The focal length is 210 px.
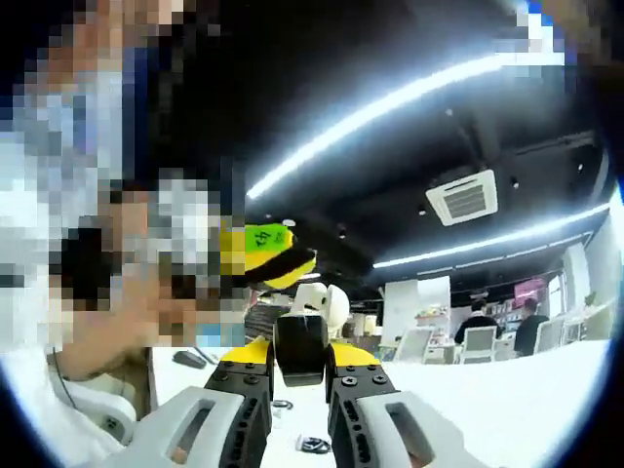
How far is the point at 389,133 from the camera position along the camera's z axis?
5.672 feet

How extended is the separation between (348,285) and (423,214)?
3.536m

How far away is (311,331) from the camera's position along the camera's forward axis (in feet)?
0.325

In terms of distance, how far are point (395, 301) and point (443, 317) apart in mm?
1935

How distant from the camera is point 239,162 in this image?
8.259 feet

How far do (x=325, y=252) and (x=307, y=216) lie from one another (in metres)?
1.243

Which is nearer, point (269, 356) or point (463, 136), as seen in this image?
point (269, 356)

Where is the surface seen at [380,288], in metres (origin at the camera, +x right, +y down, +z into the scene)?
(2.296, 1.237, 5.776)

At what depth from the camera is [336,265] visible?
191.55 inches

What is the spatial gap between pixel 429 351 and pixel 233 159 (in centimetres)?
376.2

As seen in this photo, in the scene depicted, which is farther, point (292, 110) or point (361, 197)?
point (361, 197)

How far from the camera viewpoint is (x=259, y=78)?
1449 millimetres

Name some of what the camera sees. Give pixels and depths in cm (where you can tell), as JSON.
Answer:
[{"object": "white earbud", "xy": [327, 302]}, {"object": "dark earbud case", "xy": [299, 359], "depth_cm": 9.4}, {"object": "green label", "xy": [265, 237], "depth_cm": 12.7}]

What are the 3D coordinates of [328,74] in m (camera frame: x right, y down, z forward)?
(0.216, -1.529, 1.346)

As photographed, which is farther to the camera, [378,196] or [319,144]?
[378,196]

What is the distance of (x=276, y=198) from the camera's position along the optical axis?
3.095m

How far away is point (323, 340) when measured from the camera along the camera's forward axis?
0.321 ft

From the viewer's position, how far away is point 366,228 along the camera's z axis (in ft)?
10.981
